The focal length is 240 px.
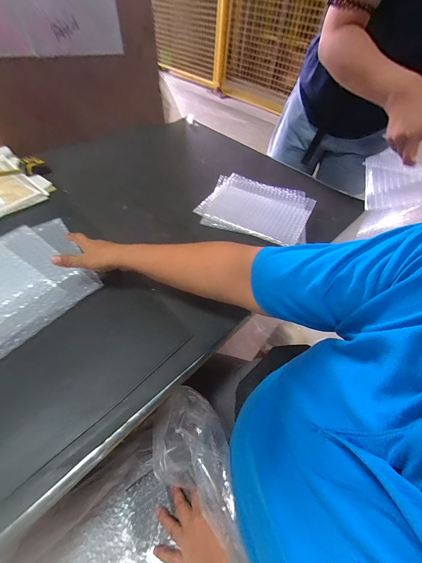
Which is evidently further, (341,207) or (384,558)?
(341,207)

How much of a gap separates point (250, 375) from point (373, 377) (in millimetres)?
292

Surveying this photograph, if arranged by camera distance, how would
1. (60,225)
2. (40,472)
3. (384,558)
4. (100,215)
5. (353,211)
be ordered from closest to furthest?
(384,558), (40,472), (60,225), (100,215), (353,211)

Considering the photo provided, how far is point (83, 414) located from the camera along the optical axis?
0.325 m

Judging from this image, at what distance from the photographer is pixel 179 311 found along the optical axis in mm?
432

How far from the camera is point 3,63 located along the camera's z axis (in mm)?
584

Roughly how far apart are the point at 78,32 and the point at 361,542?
106.7cm

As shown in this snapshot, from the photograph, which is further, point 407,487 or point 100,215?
point 100,215

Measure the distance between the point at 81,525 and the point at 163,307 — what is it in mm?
361

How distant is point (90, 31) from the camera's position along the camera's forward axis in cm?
65.9

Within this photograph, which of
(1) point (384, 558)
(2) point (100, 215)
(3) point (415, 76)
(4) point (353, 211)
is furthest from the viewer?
(4) point (353, 211)

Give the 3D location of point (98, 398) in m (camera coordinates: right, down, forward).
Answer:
(-0.157, 0.163, 0.336)

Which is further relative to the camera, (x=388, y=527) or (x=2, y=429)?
(x=2, y=429)

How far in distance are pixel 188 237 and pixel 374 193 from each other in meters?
0.419

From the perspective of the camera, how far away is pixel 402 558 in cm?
13.1

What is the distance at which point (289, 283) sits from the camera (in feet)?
0.881

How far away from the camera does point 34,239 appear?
18.74 inches

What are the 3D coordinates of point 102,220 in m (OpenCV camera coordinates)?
(-0.261, -0.147, 0.574)

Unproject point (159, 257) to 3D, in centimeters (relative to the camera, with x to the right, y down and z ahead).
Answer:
(-7.8, -3.7, 36.4)

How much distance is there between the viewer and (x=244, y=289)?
1.095 ft

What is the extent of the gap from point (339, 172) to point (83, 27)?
0.854 m

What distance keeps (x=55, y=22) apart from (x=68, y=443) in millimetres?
927

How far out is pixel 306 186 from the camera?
0.755 m
